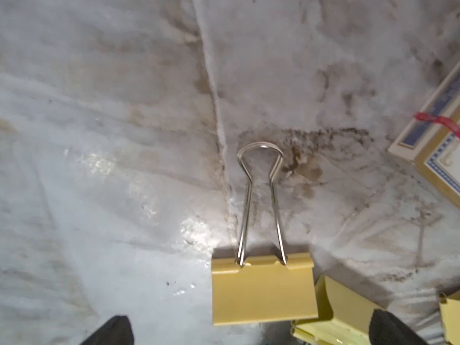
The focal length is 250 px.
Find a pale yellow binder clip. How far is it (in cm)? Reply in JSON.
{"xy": [264, 285], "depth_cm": 12.3}
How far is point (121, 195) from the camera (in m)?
0.115
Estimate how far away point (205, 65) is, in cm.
10.0
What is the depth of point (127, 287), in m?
0.131
